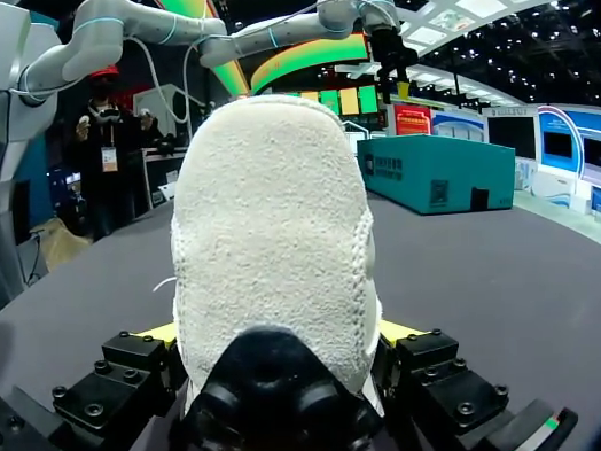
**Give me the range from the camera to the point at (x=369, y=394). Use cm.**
6.9

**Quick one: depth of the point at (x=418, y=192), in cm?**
39.7

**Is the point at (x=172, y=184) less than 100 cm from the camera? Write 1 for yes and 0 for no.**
0

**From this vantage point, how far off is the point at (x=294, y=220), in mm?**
67

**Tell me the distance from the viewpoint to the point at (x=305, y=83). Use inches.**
266.9

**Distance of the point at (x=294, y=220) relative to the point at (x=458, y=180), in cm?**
43.7

